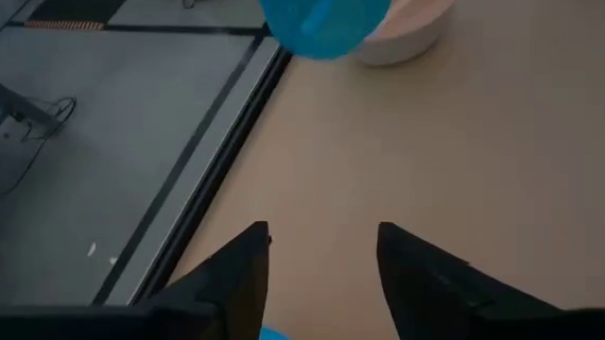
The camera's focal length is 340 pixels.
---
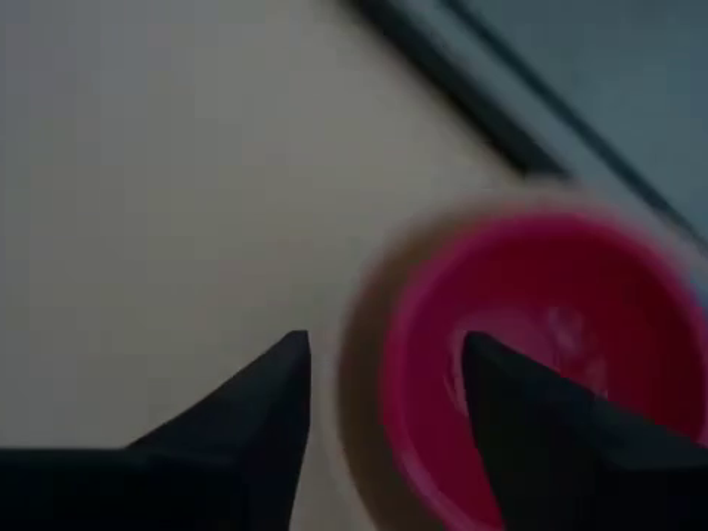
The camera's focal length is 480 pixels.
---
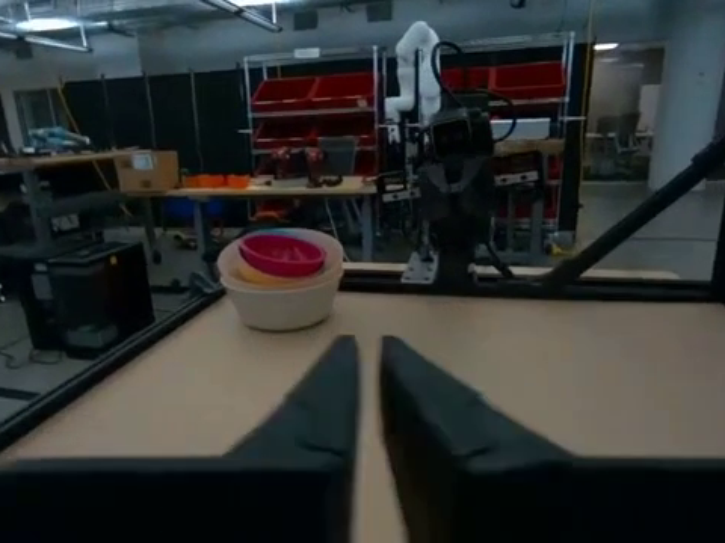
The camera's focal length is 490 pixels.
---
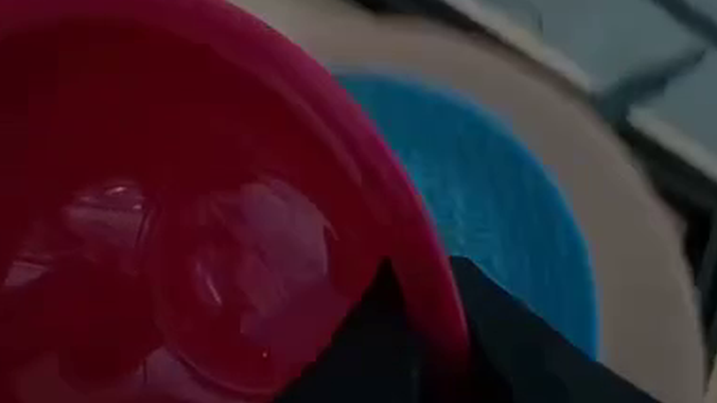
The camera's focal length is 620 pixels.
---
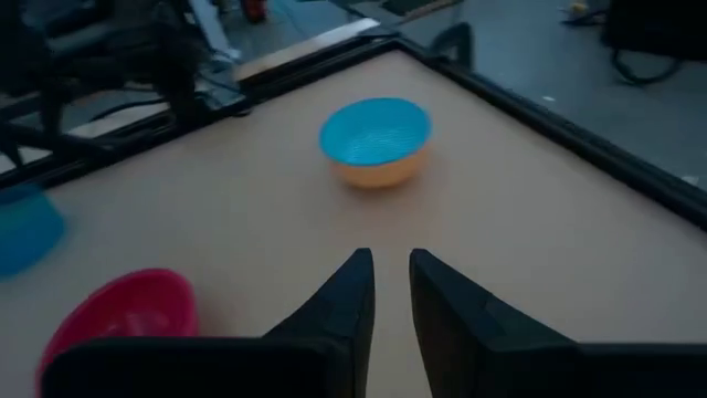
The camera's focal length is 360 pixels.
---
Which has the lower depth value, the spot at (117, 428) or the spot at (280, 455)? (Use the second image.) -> The spot at (280, 455) is nearer the lens.
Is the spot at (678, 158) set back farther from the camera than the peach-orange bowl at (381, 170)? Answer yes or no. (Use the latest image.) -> yes
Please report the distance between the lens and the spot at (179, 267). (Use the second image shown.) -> Estimated at 228 mm.
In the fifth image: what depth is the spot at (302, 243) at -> That's 360 mm.
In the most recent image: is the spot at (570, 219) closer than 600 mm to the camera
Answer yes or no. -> yes
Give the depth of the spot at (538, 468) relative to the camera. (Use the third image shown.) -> 46 mm.
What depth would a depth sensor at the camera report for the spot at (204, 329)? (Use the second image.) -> That's 224 mm.
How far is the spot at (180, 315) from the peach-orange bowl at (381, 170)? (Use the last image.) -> Close to 220 mm.
